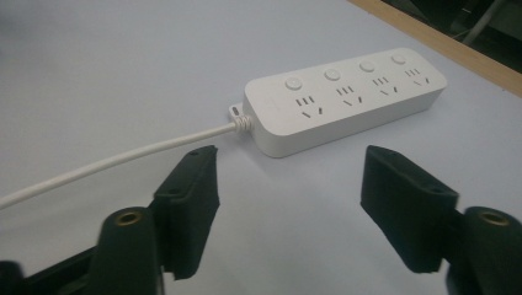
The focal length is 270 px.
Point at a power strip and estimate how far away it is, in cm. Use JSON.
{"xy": [309, 106], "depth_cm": 21.9}
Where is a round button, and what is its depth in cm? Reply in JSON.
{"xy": [333, 75], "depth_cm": 24.2}
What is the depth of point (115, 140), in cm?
22.2
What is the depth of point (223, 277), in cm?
17.0
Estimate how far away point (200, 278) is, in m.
0.169
